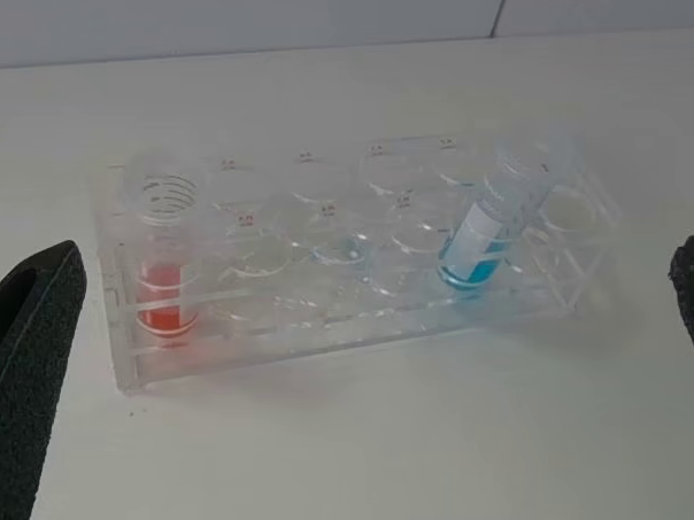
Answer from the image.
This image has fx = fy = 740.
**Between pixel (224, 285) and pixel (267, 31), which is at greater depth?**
Pixel (267, 31)

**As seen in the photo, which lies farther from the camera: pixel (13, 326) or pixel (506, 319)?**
Pixel (506, 319)

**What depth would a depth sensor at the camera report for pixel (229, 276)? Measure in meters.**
0.350 m

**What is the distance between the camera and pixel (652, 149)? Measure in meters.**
0.533 m

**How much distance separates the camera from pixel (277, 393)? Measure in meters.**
0.359 m

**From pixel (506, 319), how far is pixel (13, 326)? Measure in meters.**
0.342 m

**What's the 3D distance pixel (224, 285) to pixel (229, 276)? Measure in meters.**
0.005 m

